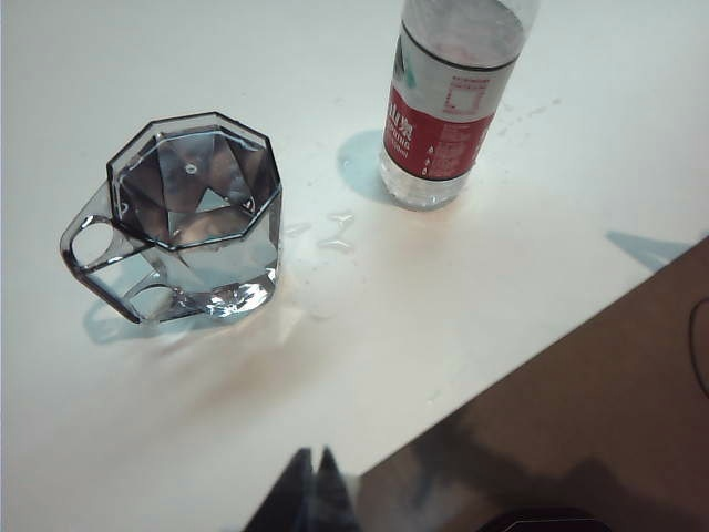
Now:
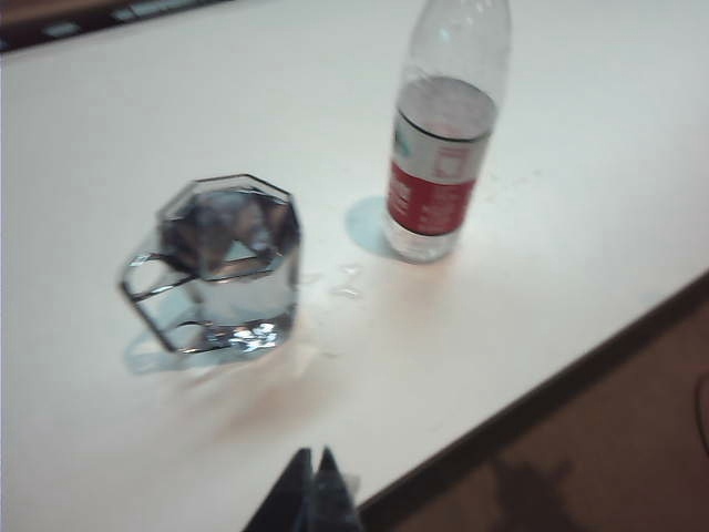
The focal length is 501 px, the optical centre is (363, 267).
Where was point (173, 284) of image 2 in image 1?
[126, 254]
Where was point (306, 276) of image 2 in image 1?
[291, 226]
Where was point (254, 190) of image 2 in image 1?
[224, 132]
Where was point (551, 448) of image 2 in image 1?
[540, 376]
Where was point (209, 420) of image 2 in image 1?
[184, 394]
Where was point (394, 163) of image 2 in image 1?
[396, 93]
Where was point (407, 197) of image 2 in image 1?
[409, 136]
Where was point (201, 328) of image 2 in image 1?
[169, 292]
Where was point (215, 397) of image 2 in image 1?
[190, 367]
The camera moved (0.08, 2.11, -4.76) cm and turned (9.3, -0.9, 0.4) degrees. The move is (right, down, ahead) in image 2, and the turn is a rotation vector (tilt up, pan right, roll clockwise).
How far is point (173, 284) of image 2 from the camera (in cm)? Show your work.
In image 1: (126, 254)
Lens distortion: small
Corrected for the turn = (126, 254) rotated by (-9.3, 0.9, -0.4) degrees = (134, 337)
Parallax in y = 337 - 284 = 53 px
Pixels from centre = 337 - 267 = 70 px
Depth = (focal length · move down - pixels from centre · move ahead) / parallax = (501 · 2.11 - 70 · (-4.76)) / 53 = (1057.11 - (-333.2)) / 53 = 1390.31 / 53 = 26.2 cm
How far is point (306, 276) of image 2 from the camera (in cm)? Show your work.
In image 1: (291, 226)
Lens distortion: small
Corrected for the turn = (291, 226) rotated by (-9.3, 0.9, -0.4) degrees = (299, 308)
Parallax in y = 308 - 276 = 32 px
Pixels from centre = 308 - 267 = 41 px
Depth = (focal length · move down - pixels from centre · move ahead) / parallax = (501 · 2.11 - 41 · (-4.76)) / 32 = (1057.11 - (-195.16)) / 32 = 1252.27 / 32 = 39.1 cm
